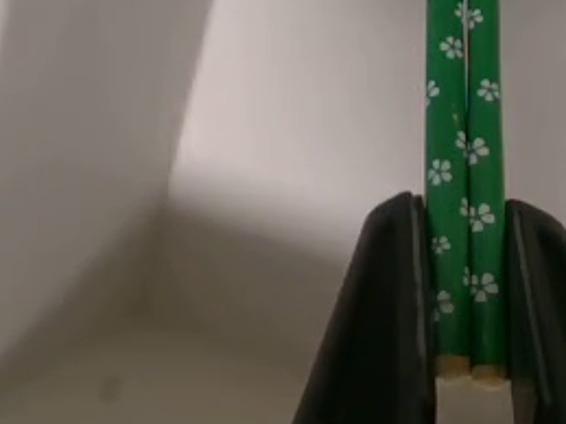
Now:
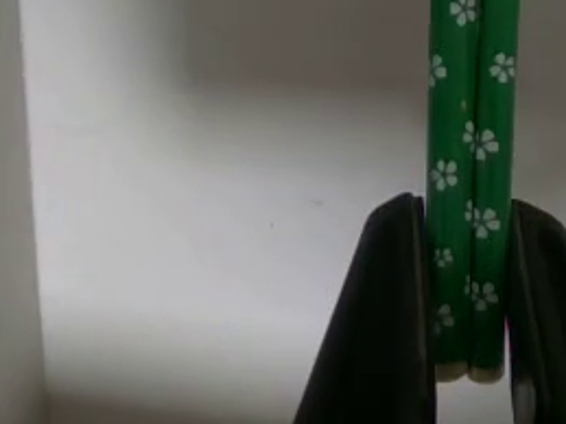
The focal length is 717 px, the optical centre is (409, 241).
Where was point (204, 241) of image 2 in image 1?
[269, 136]
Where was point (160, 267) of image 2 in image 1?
[242, 147]
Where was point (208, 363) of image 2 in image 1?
[254, 209]
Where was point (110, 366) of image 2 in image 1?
[199, 202]
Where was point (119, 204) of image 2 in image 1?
[229, 109]
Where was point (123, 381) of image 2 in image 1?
[204, 212]
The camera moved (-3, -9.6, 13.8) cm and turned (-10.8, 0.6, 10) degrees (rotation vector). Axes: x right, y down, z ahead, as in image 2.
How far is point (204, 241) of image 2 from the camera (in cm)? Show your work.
Match in image 1: (269, 136)
Lens distortion: small
Without the rotation = (269, 136) rotated by (10.8, -0.6, -10) degrees = (226, 21)
Disparity in y = 21 − 241 = -220 px
Pixels from centre = 21 − 241 = -220 px
Depth = (focal length × move down − pixels from centre × move ahead) ÷ disparity = (717 × (-9.6) − (-220) × 13.8) ÷ (-220) = (-6883.2 − (-3036)) ÷ (-220) = -3847.2 ÷ (-220) = 17.5 cm
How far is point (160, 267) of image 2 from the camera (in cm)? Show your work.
Match in image 1: (242, 147)
Lens distortion: small
Without the rotation = (242, 147) rotated by (10.8, -0.6, -10) degrees = (201, 38)
Disparity in y = 38 − 267 = -229 px
Pixels from centre = 38 − 241 = -203 px
Depth = (focal length × move down − pixels from centre × move ahead) ÷ disparity = (717 × (-9.6) − (-203) × 13.8) ÷ (-229) = (-6883.2 − (-2801.4)) ÷ (-229) = -4081.8 ÷ (-229) = 17.8 cm
